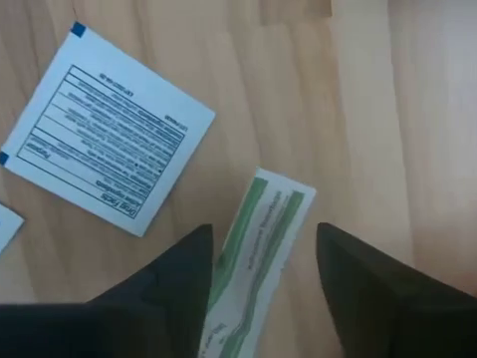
(1) Tell me how to nudge the arm so it's aiming right at the white printed packet. (in centimeters)
Solution: Left: 5.2 centimeters; up: 3.2 centimeters
(2) Estimate how much forward motion is left before the fingertips come level with the white printed packet. (in centimeters)
Solution: 0.5 centimeters
(3) how much left or right till im lined up with the green-striped strip
(in centimeters)
Solution: Left: 0.3 centimeters
(4) Compute the up-down displacement of the green-striped strip from the gripper's pointing axis in the tool frame. (in centimeters)
Solution: Down: 0.4 centimeters
